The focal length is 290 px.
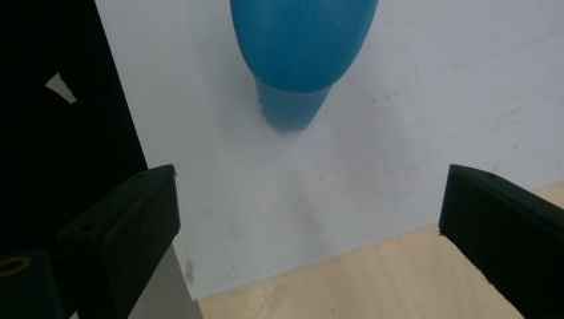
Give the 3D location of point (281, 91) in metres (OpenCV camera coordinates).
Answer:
(0.000, -0.026, 0.111)

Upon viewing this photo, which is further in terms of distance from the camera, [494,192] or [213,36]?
[213,36]

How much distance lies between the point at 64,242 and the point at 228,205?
195mm

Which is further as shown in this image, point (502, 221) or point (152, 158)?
point (152, 158)

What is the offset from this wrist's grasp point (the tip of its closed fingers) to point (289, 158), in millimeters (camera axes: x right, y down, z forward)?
(-2, -7, 138)

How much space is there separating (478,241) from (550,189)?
250mm

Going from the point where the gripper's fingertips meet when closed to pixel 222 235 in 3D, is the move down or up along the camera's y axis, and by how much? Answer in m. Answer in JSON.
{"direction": "down", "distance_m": 0.060}

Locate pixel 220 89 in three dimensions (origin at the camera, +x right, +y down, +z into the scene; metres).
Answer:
(-0.054, -0.061, 0.253)

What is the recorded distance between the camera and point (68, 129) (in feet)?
1.270

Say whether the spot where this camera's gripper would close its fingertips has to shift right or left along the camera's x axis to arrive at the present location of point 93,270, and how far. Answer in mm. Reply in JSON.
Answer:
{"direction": "left", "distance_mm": 47}

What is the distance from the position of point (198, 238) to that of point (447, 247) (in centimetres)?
21.9

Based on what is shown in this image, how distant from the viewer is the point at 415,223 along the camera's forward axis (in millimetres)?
249

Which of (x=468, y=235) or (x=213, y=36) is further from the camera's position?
(x=213, y=36)

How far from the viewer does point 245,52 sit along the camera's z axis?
0.103 m

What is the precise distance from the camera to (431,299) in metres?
0.256

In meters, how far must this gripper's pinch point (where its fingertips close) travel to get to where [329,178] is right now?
0.142

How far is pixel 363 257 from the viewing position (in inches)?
10.01

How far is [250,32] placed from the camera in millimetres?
96

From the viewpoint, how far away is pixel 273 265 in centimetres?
24.9

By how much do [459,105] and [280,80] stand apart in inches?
8.44

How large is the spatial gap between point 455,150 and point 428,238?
80 mm

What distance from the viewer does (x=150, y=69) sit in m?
0.254

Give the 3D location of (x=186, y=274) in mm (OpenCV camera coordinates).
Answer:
(-82, 100, 250)

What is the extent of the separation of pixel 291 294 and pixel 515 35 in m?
0.301

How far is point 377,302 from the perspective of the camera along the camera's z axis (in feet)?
0.836
